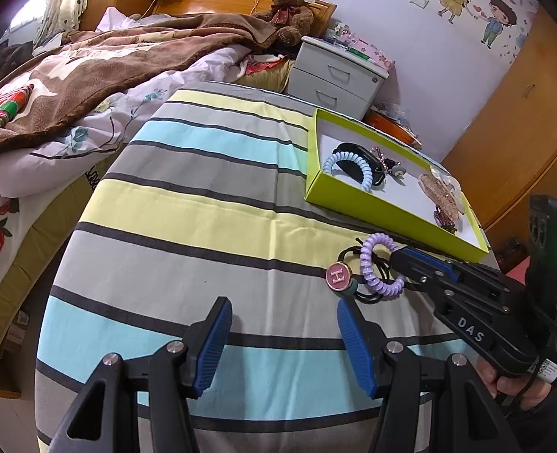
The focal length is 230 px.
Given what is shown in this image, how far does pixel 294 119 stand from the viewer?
0.979ft

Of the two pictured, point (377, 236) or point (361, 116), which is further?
point (361, 116)

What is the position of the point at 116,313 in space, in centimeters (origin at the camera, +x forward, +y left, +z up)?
(10.4, 9.5, -4.9)

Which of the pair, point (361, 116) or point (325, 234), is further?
point (361, 116)

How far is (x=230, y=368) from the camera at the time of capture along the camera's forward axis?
0.356ft

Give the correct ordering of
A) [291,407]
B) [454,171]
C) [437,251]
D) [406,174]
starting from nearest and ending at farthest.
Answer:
[291,407]
[437,251]
[406,174]
[454,171]

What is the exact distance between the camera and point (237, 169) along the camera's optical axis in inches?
8.00

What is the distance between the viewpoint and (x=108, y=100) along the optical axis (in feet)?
1.014

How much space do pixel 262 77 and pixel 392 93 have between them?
2.783ft

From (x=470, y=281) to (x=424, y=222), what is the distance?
75mm

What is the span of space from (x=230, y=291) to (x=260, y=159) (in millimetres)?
136

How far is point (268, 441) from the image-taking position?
8.6cm

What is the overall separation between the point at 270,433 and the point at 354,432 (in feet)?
0.184

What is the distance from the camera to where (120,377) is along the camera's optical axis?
5.3cm

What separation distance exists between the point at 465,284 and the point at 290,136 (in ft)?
0.804

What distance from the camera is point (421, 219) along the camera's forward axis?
194 mm

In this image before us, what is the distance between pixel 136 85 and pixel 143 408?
0.562 metres

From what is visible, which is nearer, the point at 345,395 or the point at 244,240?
the point at 345,395

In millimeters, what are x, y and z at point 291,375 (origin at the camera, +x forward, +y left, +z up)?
(115, -7, -86)

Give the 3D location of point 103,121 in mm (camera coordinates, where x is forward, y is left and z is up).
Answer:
(296, 313, 194)

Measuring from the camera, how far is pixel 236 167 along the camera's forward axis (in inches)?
8.01

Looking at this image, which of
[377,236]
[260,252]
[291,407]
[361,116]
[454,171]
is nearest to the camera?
[291,407]

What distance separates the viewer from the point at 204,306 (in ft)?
0.412
